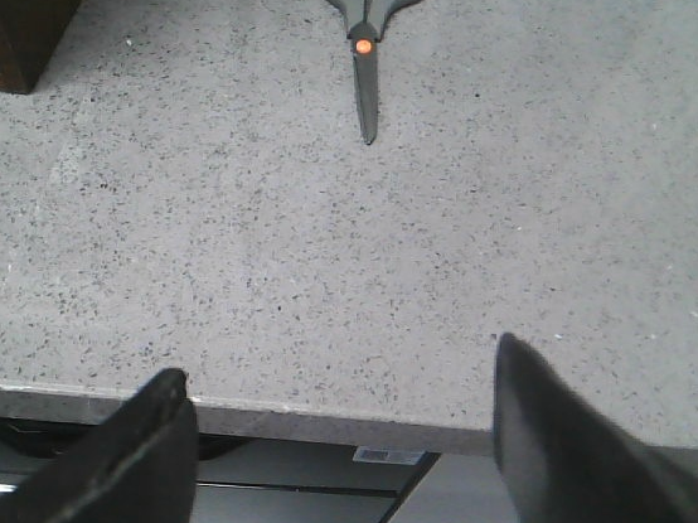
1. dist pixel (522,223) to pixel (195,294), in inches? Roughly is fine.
7 inches
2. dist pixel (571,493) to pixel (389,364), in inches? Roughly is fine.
8 inches
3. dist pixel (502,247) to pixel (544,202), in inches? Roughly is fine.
2 inches
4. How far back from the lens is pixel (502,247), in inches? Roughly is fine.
13 inches
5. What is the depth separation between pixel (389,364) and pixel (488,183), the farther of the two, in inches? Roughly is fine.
3 inches
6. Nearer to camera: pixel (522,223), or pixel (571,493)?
pixel (571,493)
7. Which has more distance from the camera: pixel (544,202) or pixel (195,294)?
pixel (544,202)
